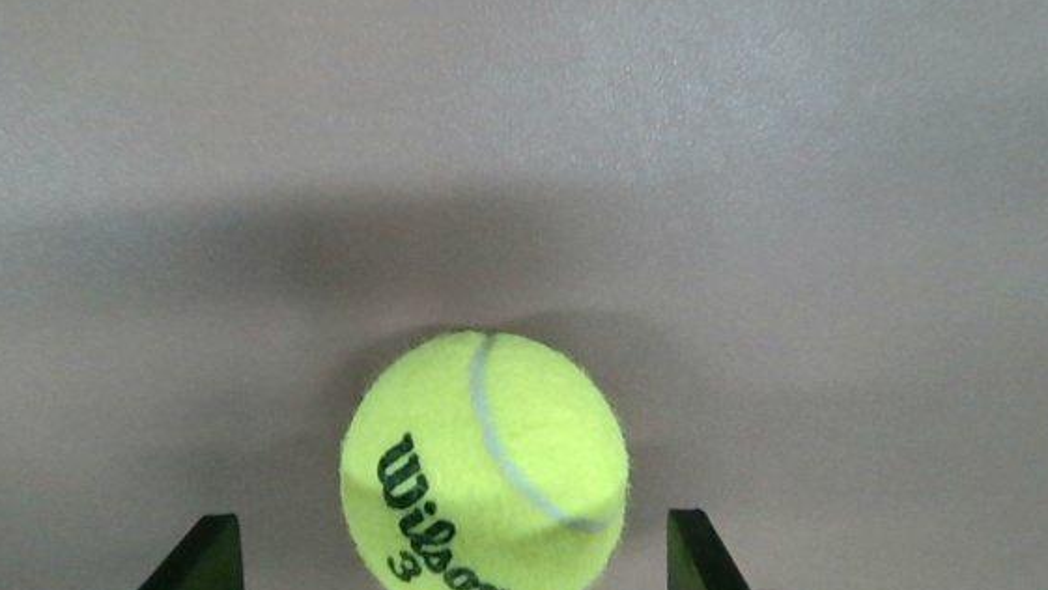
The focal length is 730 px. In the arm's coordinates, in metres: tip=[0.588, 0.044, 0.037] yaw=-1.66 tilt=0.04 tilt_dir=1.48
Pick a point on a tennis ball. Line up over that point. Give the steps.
Tennis ball: at (484, 450)
Where the gripper would land: (455, 525)
Offset right in the picture ≈ 0.008 m
Offset up in the picture ≈ 0.024 m
Picture right, in the arm's axes = (cos(yaw), sin(yaw)) = (cos(-1.66), sin(-1.66)) = (-0.089, -0.996)
Picture up, in the arm's axes = (-sin(yaw), cos(yaw)) = (0.996, -0.089)
Move = offset right × picture right + offset up × picture up = 0.008 × (-0.089, -0.996) + 0.024 × (0.996, -0.089) = (0.023, -0.010) m
Goal = tip + move = (0.588, 0.044) + (0.023, -0.010) = (0.611, 0.034) m
Length of the move = √(0.023² + (-0.010)²) = 0.025 m
Already lined up (within 0.02 m)? 0.025 ≥ 0.02, so no
